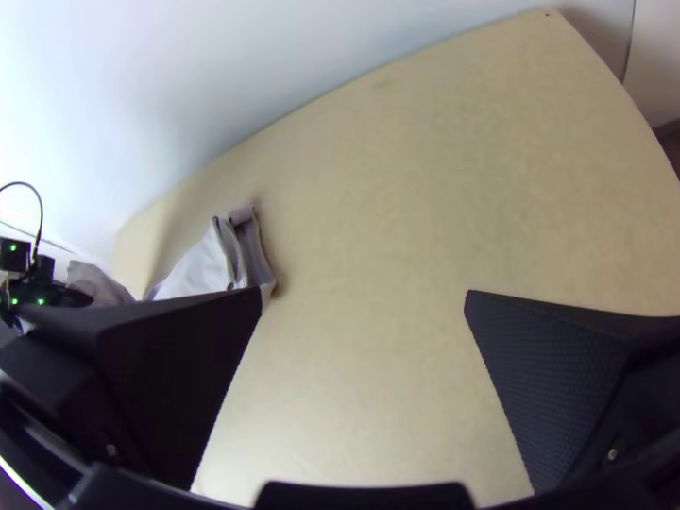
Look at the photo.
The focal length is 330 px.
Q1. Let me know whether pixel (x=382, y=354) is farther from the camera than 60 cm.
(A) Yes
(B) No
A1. (B)

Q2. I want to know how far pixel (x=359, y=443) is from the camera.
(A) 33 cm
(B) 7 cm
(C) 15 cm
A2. (A)

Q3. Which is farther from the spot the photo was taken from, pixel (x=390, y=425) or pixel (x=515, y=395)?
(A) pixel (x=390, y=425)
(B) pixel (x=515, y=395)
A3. (A)

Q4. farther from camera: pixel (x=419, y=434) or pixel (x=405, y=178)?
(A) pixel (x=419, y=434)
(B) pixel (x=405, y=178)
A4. (B)

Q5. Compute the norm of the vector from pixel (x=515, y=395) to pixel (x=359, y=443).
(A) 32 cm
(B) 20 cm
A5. (A)

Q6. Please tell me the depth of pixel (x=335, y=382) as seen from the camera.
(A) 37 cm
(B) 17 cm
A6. (A)

